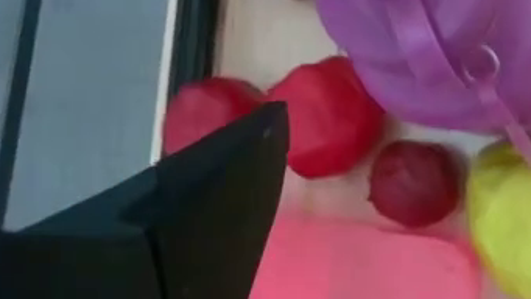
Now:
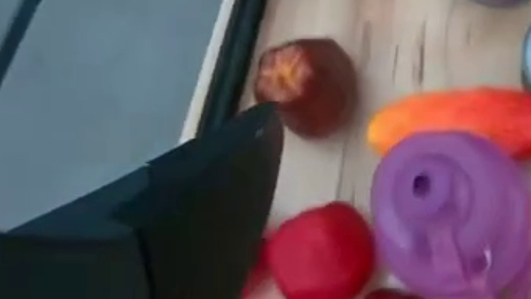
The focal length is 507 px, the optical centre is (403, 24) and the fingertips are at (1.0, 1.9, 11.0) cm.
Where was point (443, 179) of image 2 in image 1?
out of view
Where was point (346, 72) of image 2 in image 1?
out of view
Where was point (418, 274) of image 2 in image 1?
[405, 91]
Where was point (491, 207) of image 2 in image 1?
out of view
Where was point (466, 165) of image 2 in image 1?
out of view
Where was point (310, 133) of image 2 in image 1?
out of view
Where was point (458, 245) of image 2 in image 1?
[438, 31]
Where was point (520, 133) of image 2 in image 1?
out of view
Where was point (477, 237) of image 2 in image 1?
[460, 19]
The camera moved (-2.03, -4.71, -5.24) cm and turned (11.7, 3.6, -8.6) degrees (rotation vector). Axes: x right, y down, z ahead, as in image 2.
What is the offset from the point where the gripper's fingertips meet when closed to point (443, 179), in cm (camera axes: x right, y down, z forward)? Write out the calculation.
In image 1: out of view, so can't triangulate
Depth ≈ 16.3 cm
Right of the camera = (x − centre x) × depth / focal length = (443 − 403) × 16.3 / 507 = 1.3 cm
Down from the camera = (y − centre y) × depth / focal length = (179 − 24) × 16.3 / 507 = 5.0 cm
Offset = (right, down, depth) − fingertips = (1.3, 5.0, 16.3) − (1.0, 1.9, 11.0) = (0.3, 3.1, 5.3) cm
Would the fingertips close on that exact spot? no
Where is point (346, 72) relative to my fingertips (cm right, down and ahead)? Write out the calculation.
In image 1: out of view, so can't triangulate
Depth ≈ 35.6 cm
Right of the camera = (x − centre x) × depth / focal length = (346 − 403) × 35.6 / 507 = -4.0 cm
Down from the camera = (y − centre y) × depth / focal length = (72 − 24) × 35.6 / 507 = 3.4 cm
Offset = (right, down, depth) − fingertips = (-4.0, 3.4, 35.6) − (1.0, 1.9, 11.0) = (-5.0, 1.5, 24.6) cm
Would the fingertips close on that exact spot? no
